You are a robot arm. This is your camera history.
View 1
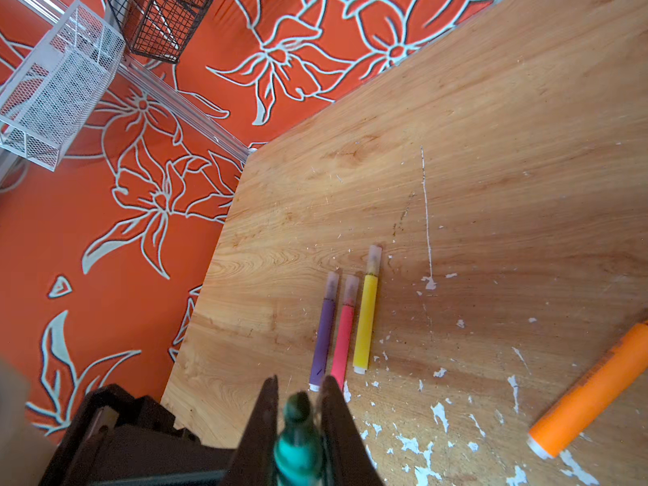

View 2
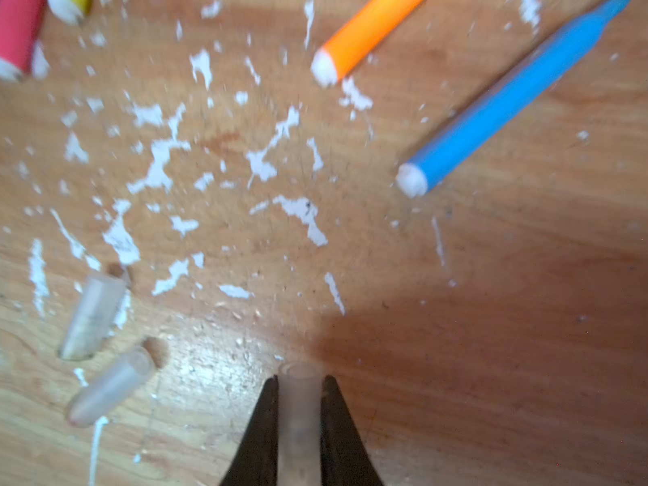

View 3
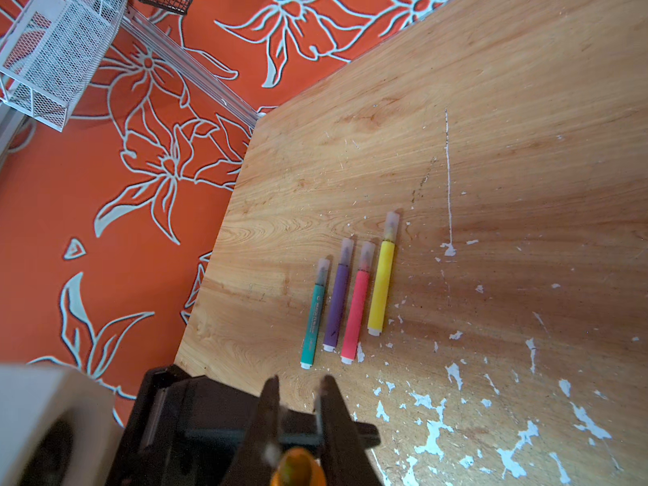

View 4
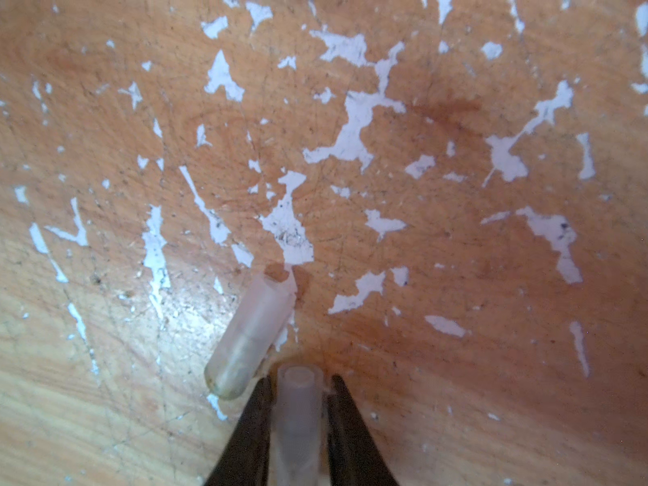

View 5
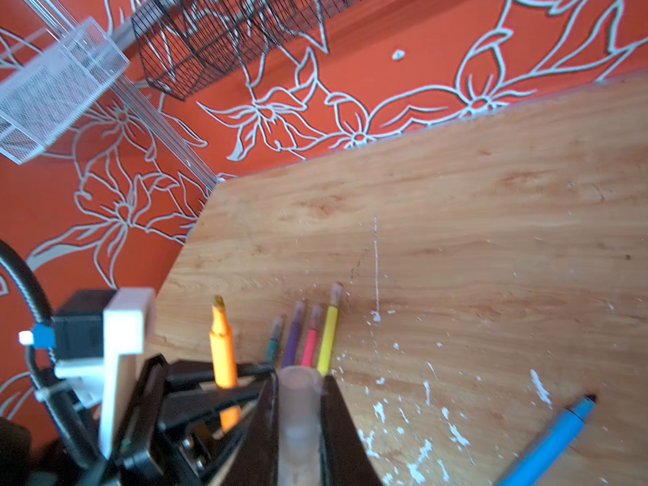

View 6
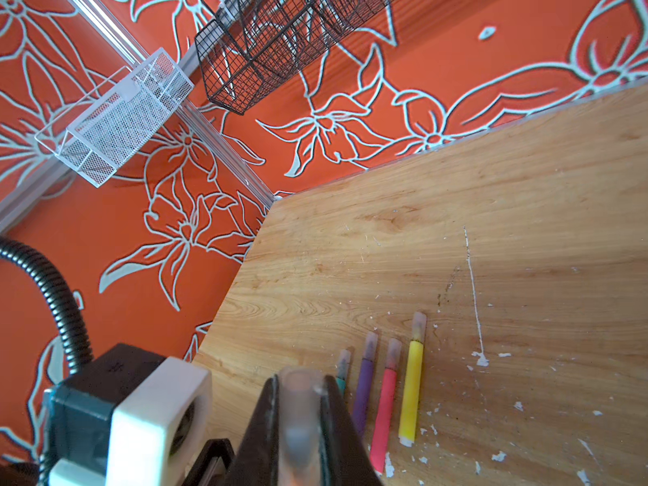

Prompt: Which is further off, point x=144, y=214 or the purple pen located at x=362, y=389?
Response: Ranking point x=144, y=214 and the purple pen located at x=362, y=389 by depth, the farther comes out as point x=144, y=214.

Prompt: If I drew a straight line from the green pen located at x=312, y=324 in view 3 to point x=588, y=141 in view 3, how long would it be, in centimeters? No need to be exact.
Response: Measured in 3D, the distance from the green pen located at x=312, y=324 in view 3 to point x=588, y=141 in view 3 is 31 cm.

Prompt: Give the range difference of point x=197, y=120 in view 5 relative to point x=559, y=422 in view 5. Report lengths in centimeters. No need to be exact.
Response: Taking point x=559, y=422 in view 5 as the reference, point x=197, y=120 in view 5 is farther away by 43 cm.

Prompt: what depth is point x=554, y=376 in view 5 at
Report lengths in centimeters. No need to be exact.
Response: The depth of point x=554, y=376 in view 5 is 29 cm.

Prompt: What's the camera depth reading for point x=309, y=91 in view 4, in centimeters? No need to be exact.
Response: Measured from the camera, point x=309, y=91 in view 4 is 9 cm away.

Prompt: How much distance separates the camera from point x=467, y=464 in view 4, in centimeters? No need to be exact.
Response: The camera sees point x=467, y=464 in view 4 at a depth of 10 cm.

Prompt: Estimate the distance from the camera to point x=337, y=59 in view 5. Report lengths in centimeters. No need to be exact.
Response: From the lens, point x=337, y=59 in view 5 is about 51 cm away.

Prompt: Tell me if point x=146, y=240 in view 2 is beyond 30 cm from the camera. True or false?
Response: false

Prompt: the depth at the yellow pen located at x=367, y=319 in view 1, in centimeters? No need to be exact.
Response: Measured from the camera, the yellow pen located at x=367, y=319 in view 1 is 31 cm away.

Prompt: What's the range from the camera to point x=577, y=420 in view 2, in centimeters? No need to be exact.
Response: Looking through the camera, point x=577, y=420 in view 2 is about 12 cm away.

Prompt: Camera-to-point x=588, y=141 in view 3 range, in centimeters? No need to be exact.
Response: The image puts point x=588, y=141 in view 3 at a depth of 24 cm.

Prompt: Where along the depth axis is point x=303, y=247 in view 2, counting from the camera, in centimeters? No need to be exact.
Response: From where the picture was taken, point x=303, y=247 in view 2 is about 13 cm away.

